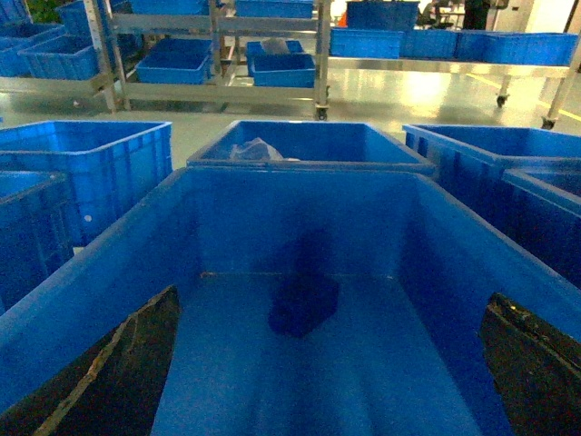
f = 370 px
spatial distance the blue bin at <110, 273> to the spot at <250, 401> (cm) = 17.6
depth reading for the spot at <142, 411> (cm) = 8.2
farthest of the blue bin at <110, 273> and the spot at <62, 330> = blue bin at <110, 273>
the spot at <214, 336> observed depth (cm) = 41.9
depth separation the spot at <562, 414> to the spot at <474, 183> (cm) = 52.0
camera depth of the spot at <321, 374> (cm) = 37.5
